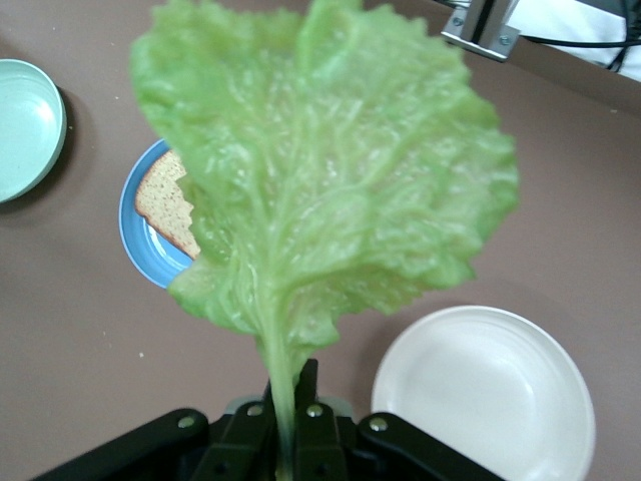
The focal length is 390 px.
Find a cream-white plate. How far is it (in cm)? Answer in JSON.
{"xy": [475, 375], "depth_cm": 38.4}
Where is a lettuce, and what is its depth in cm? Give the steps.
Location: (351, 179)
Edge pixels: (199, 246), (461, 58)
Size in pixels = √((461 - 199)² + (246 - 58)²) = 322 px
Actual size ≈ 9.1 cm
Distance from the camera = focal length × actual size / size in pixels = 390 × 9.1 / 322 = 11.0 cm
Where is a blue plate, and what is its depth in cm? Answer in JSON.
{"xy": [158, 261], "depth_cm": 43.8}
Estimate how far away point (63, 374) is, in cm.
44.7
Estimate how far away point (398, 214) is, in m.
0.107
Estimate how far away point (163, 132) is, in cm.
9.8
